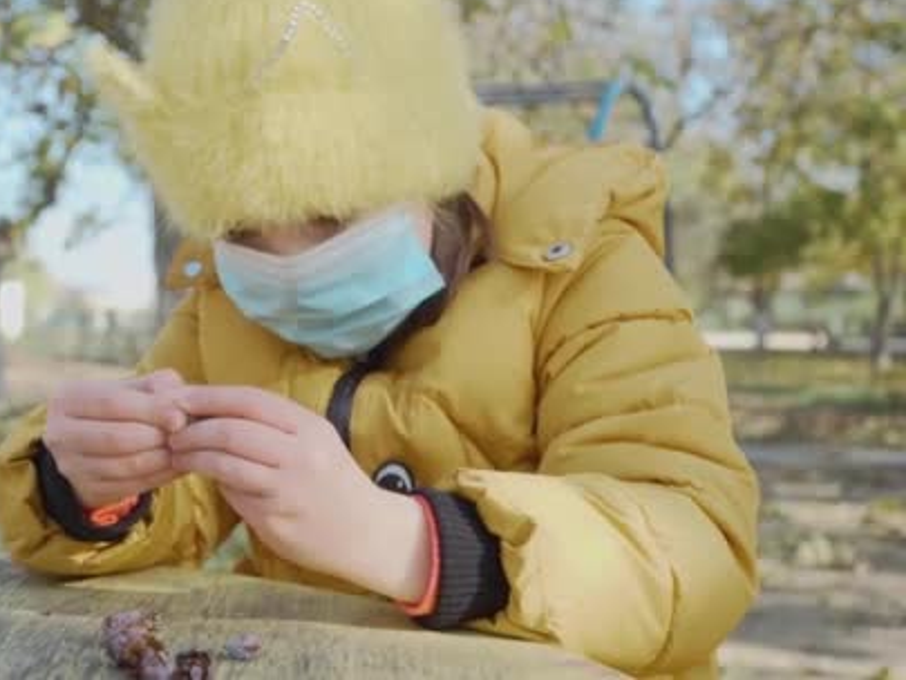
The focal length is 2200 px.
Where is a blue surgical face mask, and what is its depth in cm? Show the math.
Pixel: (334, 285)
Opposite edges: (231, 298), (437, 271)
Apparent size = sqrt((437 - 231)^2 + (298 - 271)^2) = 208 px
Actual size ≈ 12.7 cm
Depth = focal length * actual size / apparent size = 2200 * 12.7 / 208 = 134.3 cm
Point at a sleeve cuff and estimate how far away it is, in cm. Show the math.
Pixel: (464, 564)
Opposite edges: (455, 495), (470, 620)
Apparent size = sqrt((470 - 455)^2 + (620 - 495)^2) = 126 px
Actual size ≈ 6.6 cm
Depth = focal length * actual size / apparent size = 2200 * 6.6 / 126 = 115.2 cm
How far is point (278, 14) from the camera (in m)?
1.291
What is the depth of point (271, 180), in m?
1.289
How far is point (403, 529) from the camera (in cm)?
115.7
